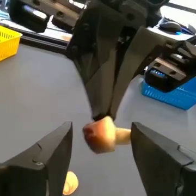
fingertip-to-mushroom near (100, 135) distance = 0.009 metres
